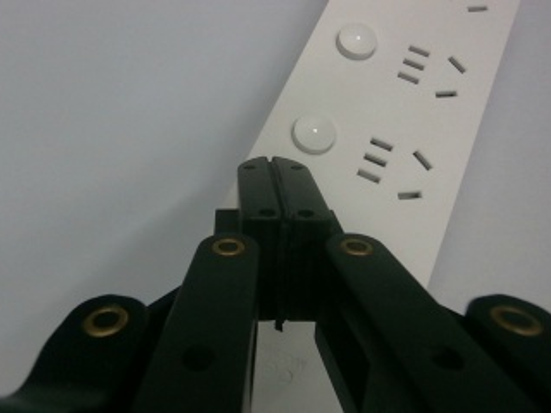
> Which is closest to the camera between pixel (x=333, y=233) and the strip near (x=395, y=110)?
Looks like pixel (x=333, y=233).
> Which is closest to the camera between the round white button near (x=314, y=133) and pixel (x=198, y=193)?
Looks like the round white button near (x=314, y=133).
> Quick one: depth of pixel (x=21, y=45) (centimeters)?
Pixel (x=21, y=45) sits about 17.0 centimeters away.
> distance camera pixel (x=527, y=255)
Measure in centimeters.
Close to 15.4 centimeters.
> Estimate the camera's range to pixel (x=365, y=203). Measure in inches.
Around 4.8 inches.
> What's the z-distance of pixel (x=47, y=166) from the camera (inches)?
Maybe 5.9 inches.
